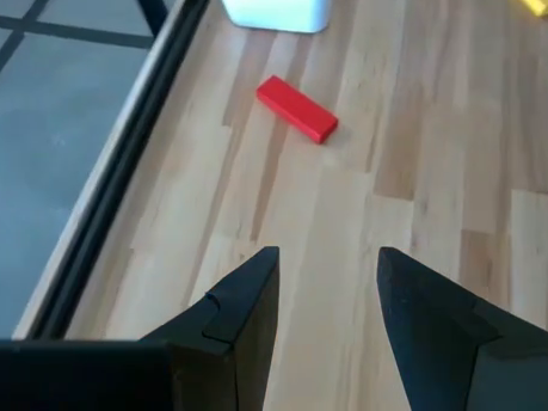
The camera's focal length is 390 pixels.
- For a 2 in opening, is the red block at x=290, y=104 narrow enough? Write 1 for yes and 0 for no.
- 1
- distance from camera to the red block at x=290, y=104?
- 15.7 in
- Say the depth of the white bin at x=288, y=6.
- 16.7 in
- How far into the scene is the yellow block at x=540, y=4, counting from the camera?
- 17.4 in
